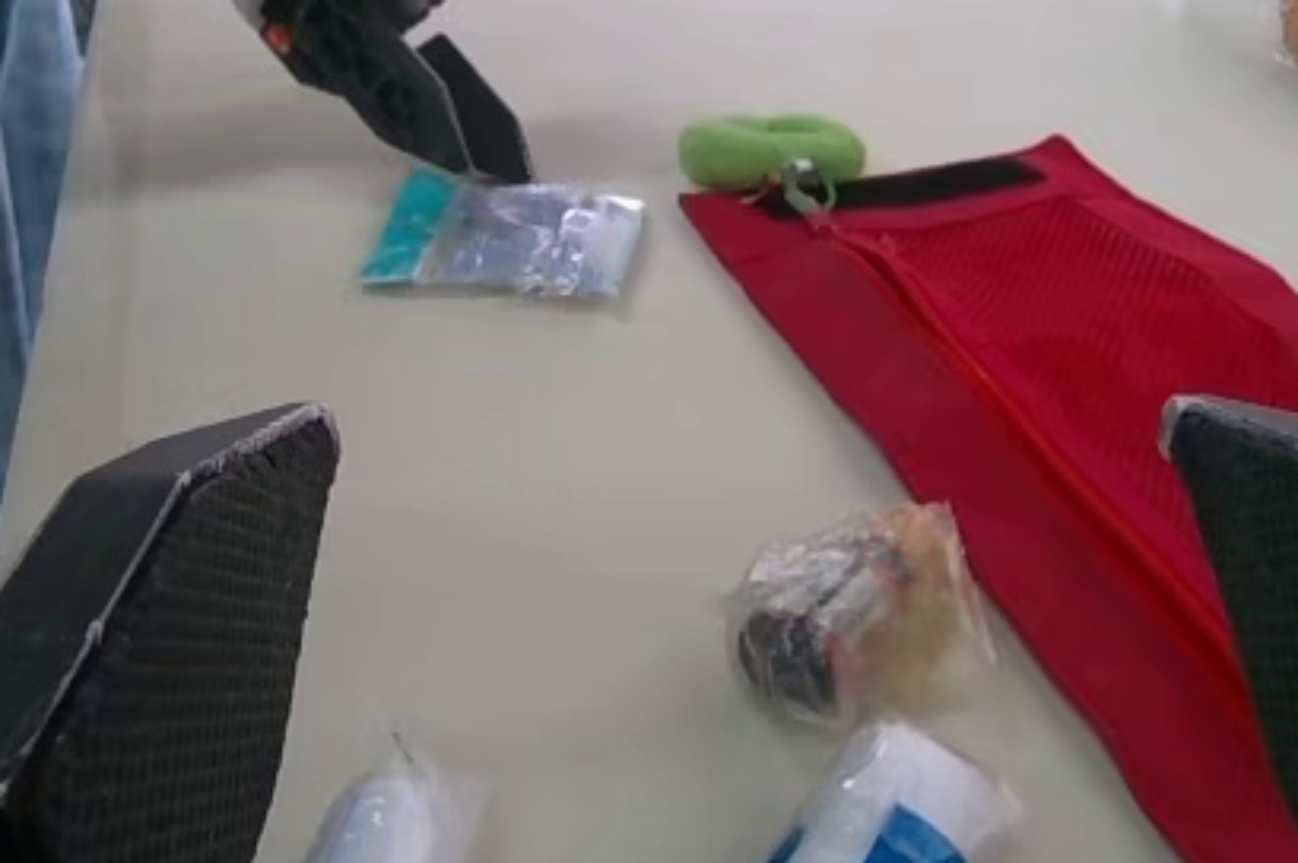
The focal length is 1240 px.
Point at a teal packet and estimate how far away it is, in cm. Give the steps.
Location: (547, 242)
Endpoints: (384, 228), (638, 242)
Apparent size = √((638 − 384)² + (242 − 228)²) = 254 px
True size ≈ 9.4 cm
Depth = focal length × true size / apparent size = 1240 × 9.4 / 254 = 45.9 cm
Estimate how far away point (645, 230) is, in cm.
46.9
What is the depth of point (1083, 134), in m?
0.550
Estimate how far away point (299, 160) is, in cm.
49.4
